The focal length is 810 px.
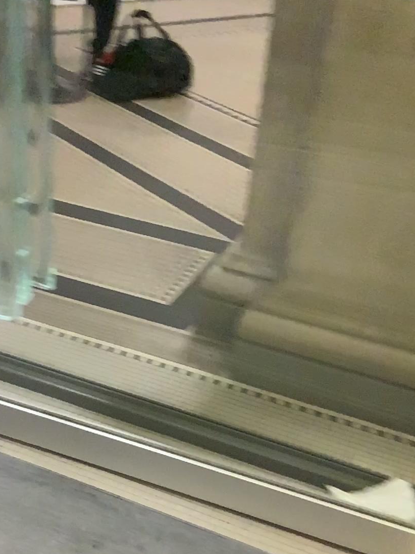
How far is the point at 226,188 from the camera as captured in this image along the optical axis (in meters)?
3.68

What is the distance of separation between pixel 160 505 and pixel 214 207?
1.86 metres

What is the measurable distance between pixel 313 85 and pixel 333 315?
0.61 metres

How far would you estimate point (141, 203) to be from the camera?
11.3ft

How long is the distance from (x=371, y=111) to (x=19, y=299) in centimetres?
96

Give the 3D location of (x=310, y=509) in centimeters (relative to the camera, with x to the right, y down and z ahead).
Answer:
(23, 52, 178)

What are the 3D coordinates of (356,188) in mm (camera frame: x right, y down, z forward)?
(372, -220, 2100)

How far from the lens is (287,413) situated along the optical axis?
7.37ft

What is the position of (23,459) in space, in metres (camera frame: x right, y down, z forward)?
(-0.45, 0.45, 1.93)

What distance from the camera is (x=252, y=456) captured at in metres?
2.00

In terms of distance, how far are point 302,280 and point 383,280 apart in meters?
0.22

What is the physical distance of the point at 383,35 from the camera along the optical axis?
193 cm

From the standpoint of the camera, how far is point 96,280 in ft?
9.49

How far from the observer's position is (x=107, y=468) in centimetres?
190

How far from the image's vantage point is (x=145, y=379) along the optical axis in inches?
90.3

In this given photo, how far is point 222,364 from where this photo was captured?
240 cm
